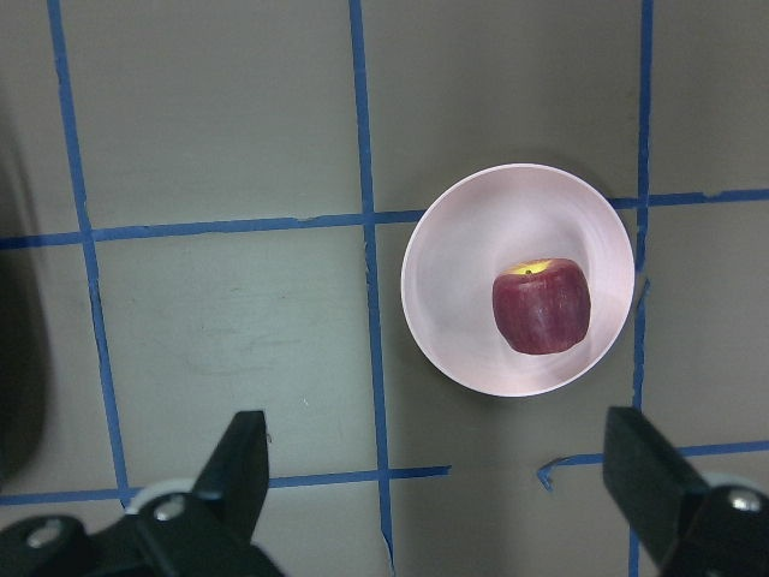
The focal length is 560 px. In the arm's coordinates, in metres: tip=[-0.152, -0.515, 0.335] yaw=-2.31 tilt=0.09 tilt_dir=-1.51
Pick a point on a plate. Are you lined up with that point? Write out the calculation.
Plate: pixel (445, 313)
Where the gripper would land: (393, 275)
Offset right in the image: about 0.044 m
Offset up in the image: about -0.033 m
Image right, in the arm's axes = (cos(yaw), sin(yaw)) = (cos(-2.31), sin(-2.31)) = (-0.674, -0.739)
Image up, in the arm's axes = (-sin(yaw), cos(yaw)) = (0.739, -0.674)
Move = offset right * image right + offset up * image up = 0.044 * (-0.674, -0.739) + (-0.033) * (0.739, -0.674) = (-0.054, -0.010) m
Target = tip + move = (-0.152, -0.515) + (-0.054, -0.010) = (-0.206, -0.525) m
Distance to move = sqrt((-0.054)^2 + (-0.010)^2) = 0.055 m
Lined up (within 0.02 m)? 0.055 >= 0.02, so no
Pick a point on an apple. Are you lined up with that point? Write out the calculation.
Apple: pixel (541, 305)
Where the gripper would land: (393, 275)
Offset right in the image: about 0.108 m
Offset up in the image: about -0.016 m
Image right, in the arm's axes = (cos(yaw), sin(yaw)) = (cos(-2.31), sin(-2.31)) = (-0.674, -0.739)
Image up, in the arm's axes = (-sin(yaw), cos(yaw)) = (0.739, -0.674)
Move = offset right * image right + offset up * image up = 0.108 * (-0.674, -0.739) + (-0.016) * (0.739, -0.674) = (-0.085, -0.069) m
Target = tip + move = (-0.152, -0.515) + (-0.085, -0.069) = (-0.237, -0.584) m
Distance to move = sqrt((-0.085)^2 + (-0.069)^2) = 0.109 m
Lined up (within 0.02 m)? 0.109 >= 0.02, so no
